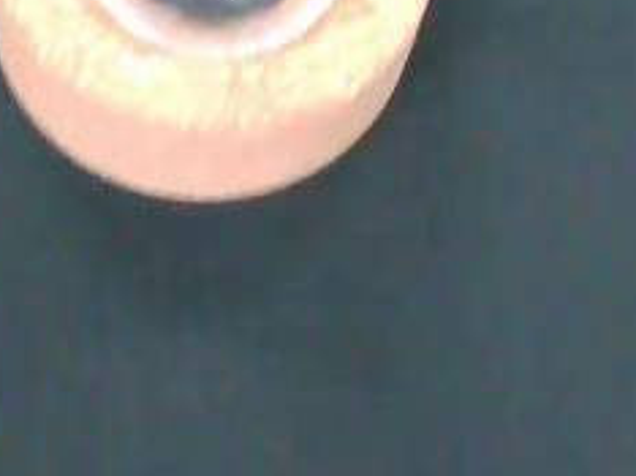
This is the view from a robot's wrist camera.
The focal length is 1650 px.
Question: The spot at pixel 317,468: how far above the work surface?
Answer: about 0.0 centimetres

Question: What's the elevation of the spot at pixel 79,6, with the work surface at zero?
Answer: about 3.1 centimetres

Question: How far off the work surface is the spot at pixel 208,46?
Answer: about 2.9 centimetres

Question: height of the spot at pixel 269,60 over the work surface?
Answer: about 2.8 centimetres

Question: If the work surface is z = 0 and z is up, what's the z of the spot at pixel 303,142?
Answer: about 1.7 centimetres

